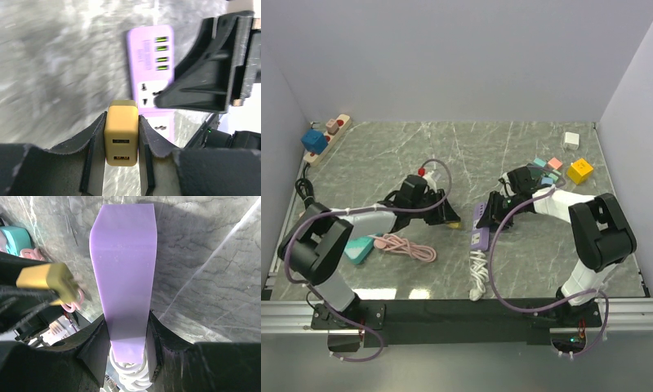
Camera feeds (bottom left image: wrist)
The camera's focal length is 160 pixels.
**How wide does the hand have to open to take the purple power strip at pixel <124, 273>?**
3.0 cm

**Depth of the purple power strip at pixel <124, 273> from the viewer?**
8.1 cm

